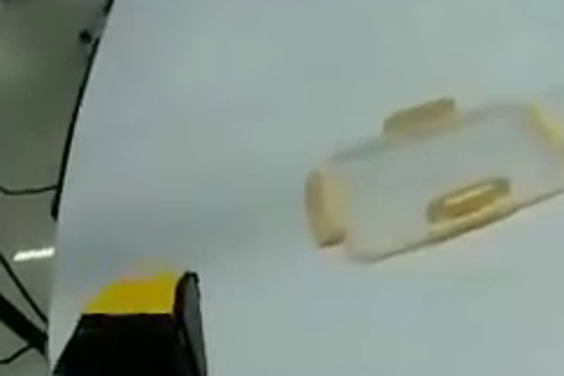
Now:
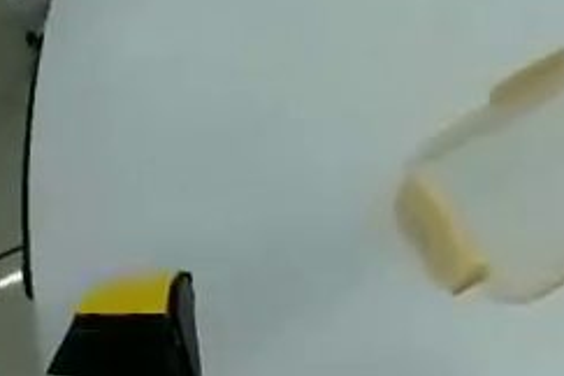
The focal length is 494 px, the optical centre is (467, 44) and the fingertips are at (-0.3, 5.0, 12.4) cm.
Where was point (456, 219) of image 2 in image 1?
[332, 201]
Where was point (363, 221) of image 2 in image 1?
[281, 192]
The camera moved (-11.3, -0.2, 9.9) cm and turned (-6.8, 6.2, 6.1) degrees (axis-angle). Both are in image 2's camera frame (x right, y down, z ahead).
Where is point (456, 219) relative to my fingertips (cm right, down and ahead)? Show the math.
Match in image 1: (332, 201)
Lens distortion: noticeable, but triangulation still works here
Corrected for the turn = (332, 201) rotated by (6.8, -6.2, -6.1) degrees = (293, 159)
Disparity in x = 293 - 456 = -163 px
Pixels from centre = 293 - 467 = -174 px
Depth = (focal length * move right - pixels from centre * move ahead) / disparity = (494 * (-11.3) - (-174) * 9.9) / (-163) = (-5582.2 - (-1722.6)) / (-163) = -3859.6 / (-163) = 23.7 cm
Right of the camera ≈ -0.6 cm
Down from the camera ≈ 8.8 cm
Offset = (right, down, depth) - fingertips = (-0.6, 8.8, 23.7) - (-0.3, 5.0, 12.4) = (-0.3, 3.8, 11.3) cm
Would the fingertips close on that exact spot? no
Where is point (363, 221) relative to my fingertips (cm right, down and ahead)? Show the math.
Match in image 1: (281, 192)
Lens distortion: too large to triangulate
Depth by eye ≈ 24.1 cm
Right of the camera ≈ -5.4 cm
Down from the camera ≈ 9.2 cm
Offset = (right, down, depth) - fingertips = (-5.4, 9.2, 24.1) - (-0.3, 5.0, 12.4) = (-5.1, 4.2, 11.7) cm
Would the fingertips close on that exact spot? no
